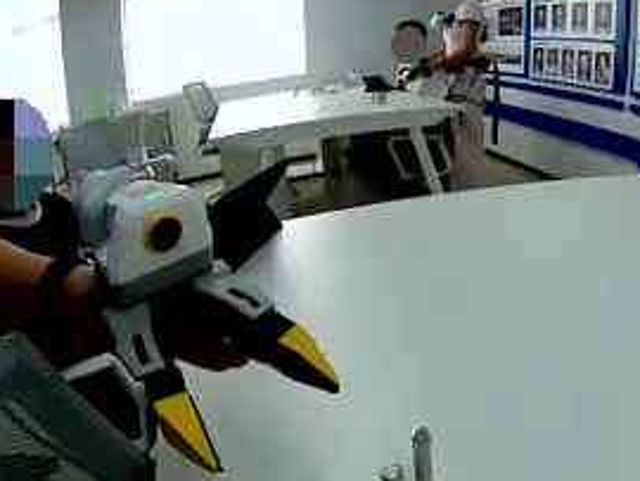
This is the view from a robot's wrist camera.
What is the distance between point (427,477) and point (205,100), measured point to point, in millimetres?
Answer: 3791 millimetres
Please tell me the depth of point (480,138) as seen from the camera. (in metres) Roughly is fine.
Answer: 2.71 metres
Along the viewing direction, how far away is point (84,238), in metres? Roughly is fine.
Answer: 0.30 metres
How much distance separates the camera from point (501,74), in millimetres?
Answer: 4076 millimetres
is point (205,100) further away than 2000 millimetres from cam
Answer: Yep
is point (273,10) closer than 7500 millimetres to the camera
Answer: Yep
